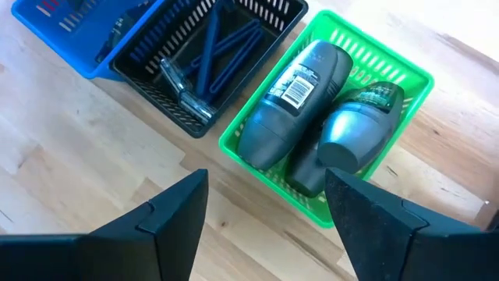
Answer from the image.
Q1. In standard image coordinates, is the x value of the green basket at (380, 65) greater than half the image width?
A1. yes

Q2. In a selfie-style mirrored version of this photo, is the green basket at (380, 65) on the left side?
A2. yes

